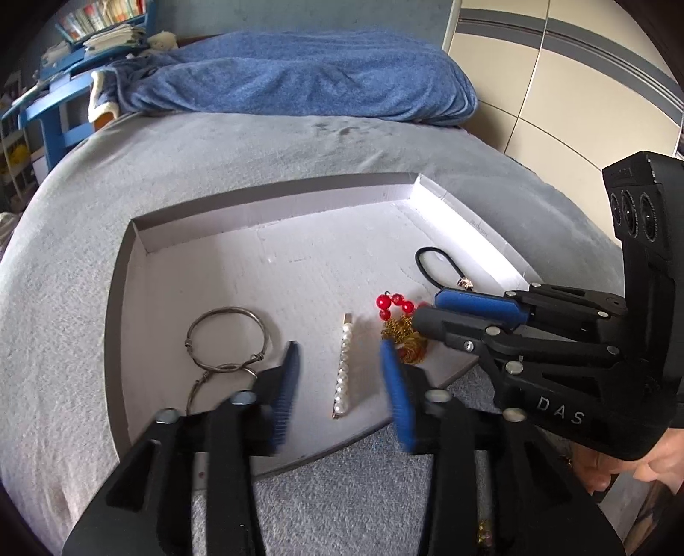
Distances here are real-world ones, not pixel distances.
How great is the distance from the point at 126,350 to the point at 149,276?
7.7cm

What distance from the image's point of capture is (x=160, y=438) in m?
0.054

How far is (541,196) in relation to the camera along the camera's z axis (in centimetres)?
49.6

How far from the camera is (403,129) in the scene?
2.148 ft

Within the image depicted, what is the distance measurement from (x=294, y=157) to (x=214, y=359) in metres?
0.318

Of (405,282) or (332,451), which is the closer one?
(332,451)

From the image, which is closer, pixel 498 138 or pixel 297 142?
pixel 297 142

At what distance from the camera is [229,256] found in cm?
18.9

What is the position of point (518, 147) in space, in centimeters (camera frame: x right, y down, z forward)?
(100.5, -76.9, 110.7)

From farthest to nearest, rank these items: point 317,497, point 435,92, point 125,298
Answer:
point 435,92 → point 125,298 → point 317,497

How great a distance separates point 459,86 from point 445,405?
1096 millimetres

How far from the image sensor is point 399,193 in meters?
0.278

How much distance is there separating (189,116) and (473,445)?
0.856 m

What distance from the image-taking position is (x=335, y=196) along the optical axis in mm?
242

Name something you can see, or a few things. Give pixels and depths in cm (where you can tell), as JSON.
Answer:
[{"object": "pearl hair pin", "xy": [344, 372], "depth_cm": 13.7}, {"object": "shallow white tray", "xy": [141, 273], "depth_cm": 15.6}, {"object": "black hair tie", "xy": [435, 269]}, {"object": "blue blanket", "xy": [299, 77], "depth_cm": 62.6}]

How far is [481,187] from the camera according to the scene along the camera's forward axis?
414mm

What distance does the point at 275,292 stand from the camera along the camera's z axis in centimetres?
17.4

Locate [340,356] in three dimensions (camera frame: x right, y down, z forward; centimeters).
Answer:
(-0.1, 4.2, 14.7)
